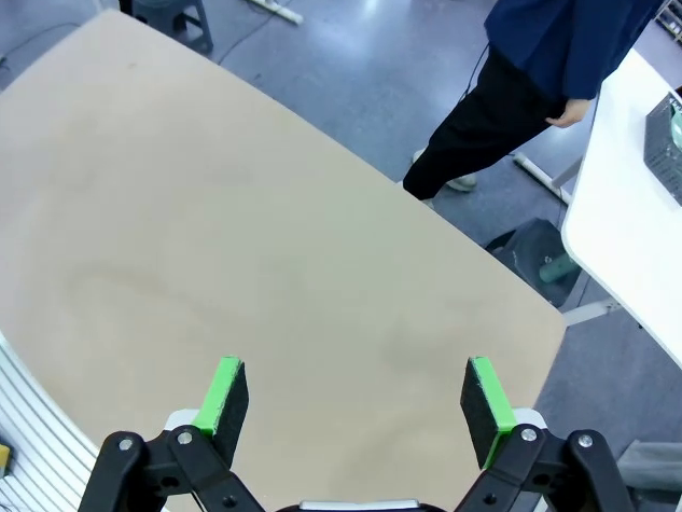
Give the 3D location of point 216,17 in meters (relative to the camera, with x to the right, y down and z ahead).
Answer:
(-0.730, -1.394, 1.910)

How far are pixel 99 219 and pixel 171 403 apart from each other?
0.298 metres

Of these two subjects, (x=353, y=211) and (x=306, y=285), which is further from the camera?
(x=353, y=211)

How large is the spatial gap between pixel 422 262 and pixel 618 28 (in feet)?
2.214

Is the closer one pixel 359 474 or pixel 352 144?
pixel 359 474

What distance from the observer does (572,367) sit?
153.3 cm

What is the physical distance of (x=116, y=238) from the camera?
51.6 centimetres

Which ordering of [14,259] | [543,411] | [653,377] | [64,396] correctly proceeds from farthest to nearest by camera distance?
[653,377]
[543,411]
[14,259]
[64,396]

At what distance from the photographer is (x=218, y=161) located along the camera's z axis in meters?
0.586

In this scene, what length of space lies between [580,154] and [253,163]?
7.123ft

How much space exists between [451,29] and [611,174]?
1.948 m

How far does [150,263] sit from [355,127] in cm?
143.2

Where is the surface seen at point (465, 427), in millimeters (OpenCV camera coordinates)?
(182, 248, 511)

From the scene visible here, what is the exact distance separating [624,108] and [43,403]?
59.77 inches

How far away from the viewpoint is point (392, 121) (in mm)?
1820

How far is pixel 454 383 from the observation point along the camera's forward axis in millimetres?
532

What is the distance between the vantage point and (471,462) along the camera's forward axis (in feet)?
1.618

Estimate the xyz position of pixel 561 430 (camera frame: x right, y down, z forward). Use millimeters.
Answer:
(981, 771, 1421)

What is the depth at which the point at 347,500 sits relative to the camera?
451 millimetres

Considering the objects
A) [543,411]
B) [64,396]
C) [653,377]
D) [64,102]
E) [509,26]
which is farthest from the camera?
[653,377]

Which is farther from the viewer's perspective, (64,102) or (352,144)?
(352,144)

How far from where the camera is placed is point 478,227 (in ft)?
5.553

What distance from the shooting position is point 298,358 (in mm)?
509
